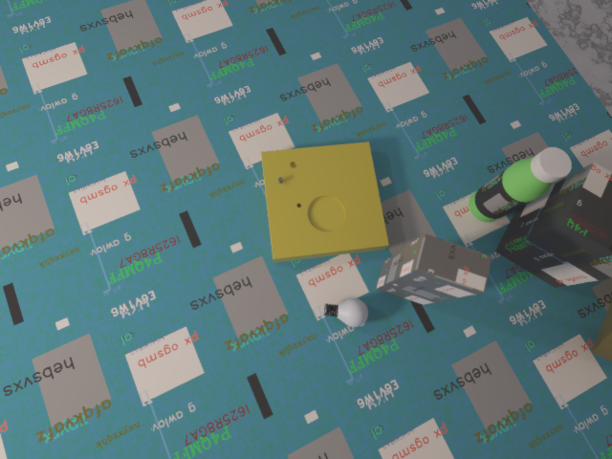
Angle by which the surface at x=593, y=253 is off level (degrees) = 90
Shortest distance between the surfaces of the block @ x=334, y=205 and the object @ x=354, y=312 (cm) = 5
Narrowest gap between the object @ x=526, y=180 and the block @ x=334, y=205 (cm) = 11
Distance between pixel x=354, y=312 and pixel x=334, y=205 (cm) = 12
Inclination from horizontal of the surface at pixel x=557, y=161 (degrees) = 0
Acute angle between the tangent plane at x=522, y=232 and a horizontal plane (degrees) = 90
